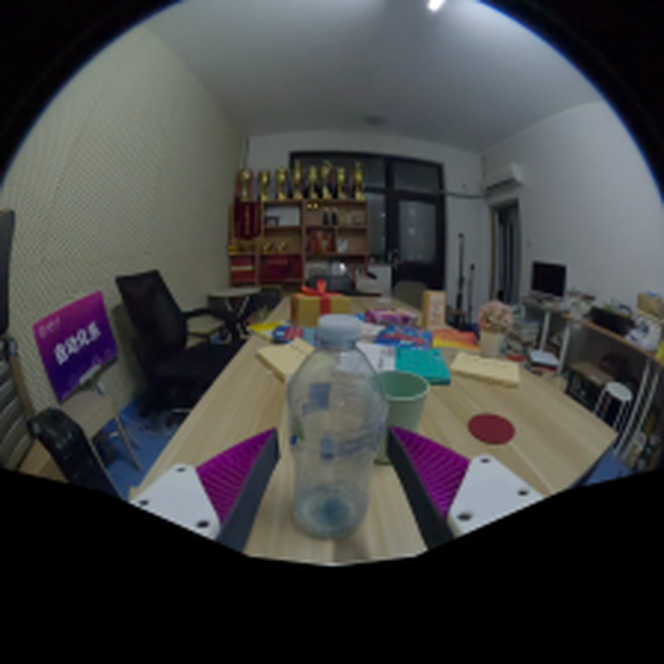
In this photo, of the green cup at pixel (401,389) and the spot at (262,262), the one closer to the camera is the green cup at pixel (401,389).
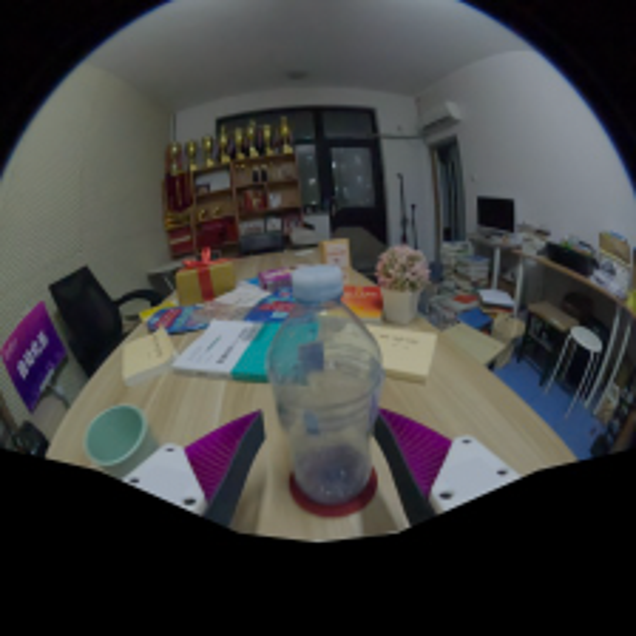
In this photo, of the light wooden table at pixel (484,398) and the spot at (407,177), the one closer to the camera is the light wooden table at pixel (484,398).
